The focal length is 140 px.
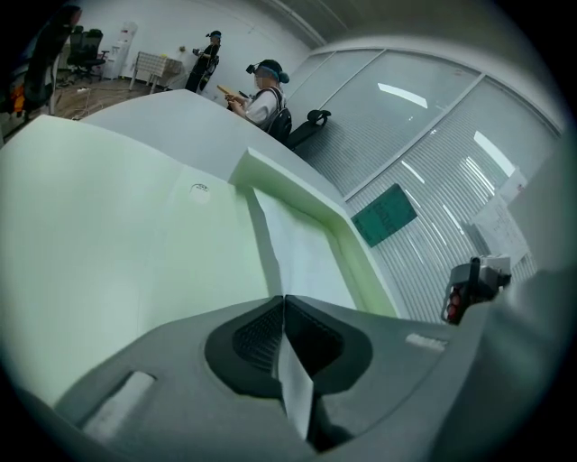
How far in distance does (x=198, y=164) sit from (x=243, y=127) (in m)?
0.359

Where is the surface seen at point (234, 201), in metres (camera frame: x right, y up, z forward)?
(-0.062, 0.033, 0.156)

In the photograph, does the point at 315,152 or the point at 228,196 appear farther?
the point at 315,152

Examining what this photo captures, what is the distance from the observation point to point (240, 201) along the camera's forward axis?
160 millimetres

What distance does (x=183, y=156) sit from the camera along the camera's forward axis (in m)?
0.147

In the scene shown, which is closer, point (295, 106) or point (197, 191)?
point (197, 191)

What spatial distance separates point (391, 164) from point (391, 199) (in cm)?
40.9

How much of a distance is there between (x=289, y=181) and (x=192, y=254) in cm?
13.8

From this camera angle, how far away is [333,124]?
1073mm

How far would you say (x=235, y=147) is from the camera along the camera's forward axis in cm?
26.5

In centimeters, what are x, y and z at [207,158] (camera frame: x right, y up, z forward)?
(-12.1, 10.9, 17.9)

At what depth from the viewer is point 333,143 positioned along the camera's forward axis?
1.048 meters

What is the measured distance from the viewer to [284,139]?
1051 mm

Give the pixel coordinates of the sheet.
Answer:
[297, 253]

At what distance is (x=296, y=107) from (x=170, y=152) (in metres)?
2.280

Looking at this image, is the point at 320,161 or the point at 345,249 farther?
the point at 320,161

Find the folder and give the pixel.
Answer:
(118, 226)

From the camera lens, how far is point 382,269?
541 mm

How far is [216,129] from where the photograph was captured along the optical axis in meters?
0.261
